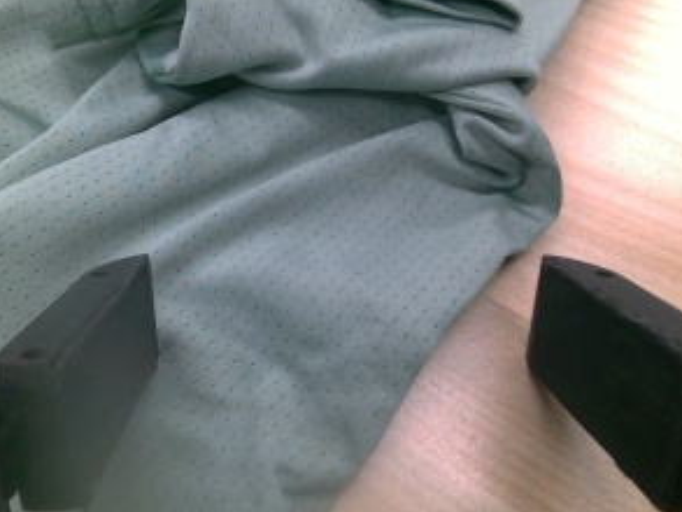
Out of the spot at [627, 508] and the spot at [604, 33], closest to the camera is the spot at [627, 508].
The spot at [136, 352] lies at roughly 8.4 centimeters from the camera.
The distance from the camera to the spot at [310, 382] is 11.4 centimeters.
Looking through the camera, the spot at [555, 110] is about 14.5 centimeters away.
